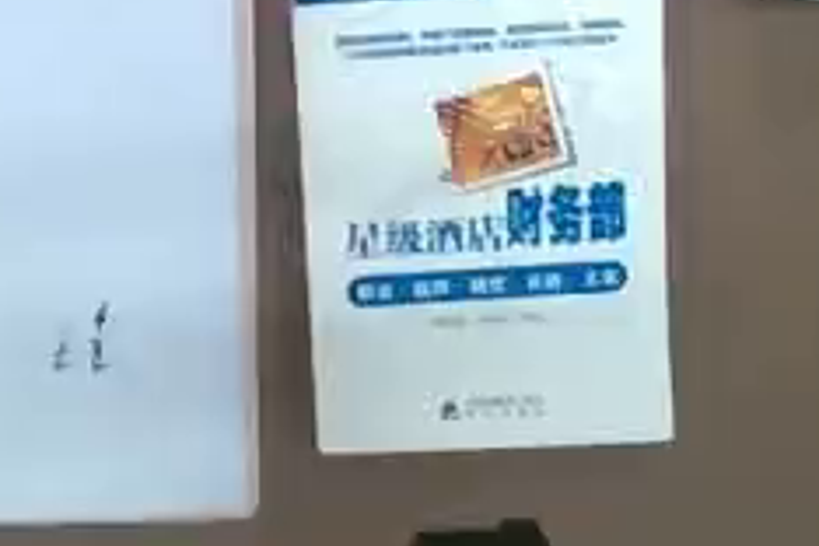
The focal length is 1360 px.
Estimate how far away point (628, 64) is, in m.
0.623
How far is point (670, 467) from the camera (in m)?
0.680
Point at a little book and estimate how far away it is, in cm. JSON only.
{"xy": [488, 190], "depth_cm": 63.9}
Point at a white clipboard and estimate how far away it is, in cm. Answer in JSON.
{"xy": [15, 215], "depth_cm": 65.3}
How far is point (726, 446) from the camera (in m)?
0.677
